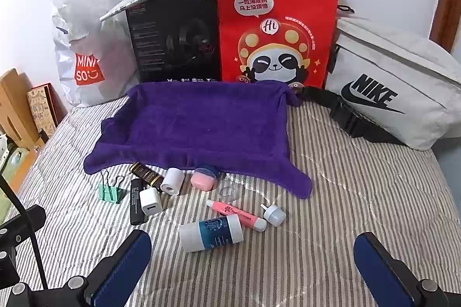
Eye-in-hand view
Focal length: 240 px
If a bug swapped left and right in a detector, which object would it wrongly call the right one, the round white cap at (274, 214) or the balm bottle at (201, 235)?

The balm bottle.

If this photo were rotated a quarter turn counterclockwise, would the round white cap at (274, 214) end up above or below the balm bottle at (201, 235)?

Above.

